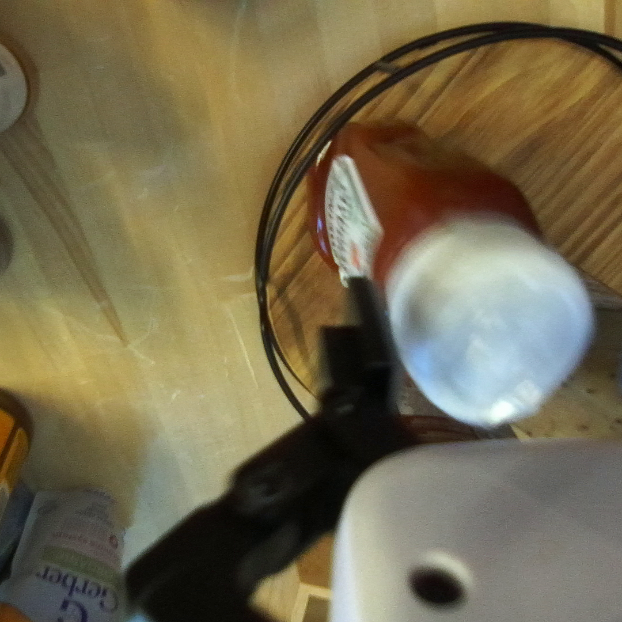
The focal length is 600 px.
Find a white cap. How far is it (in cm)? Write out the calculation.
Pixel: (489, 303)
Edges: (407, 248), (558, 385)
Span in the image = √((558 − 407)² + (385 − 248)²) = 204 px
Real span ≈ 5.6 cm
Depth = focal length × real span / span in the image = 600 × 5.6 / 204 = 16.5 cm
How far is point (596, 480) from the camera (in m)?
0.084
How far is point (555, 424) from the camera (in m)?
0.207
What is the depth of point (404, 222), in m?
0.181
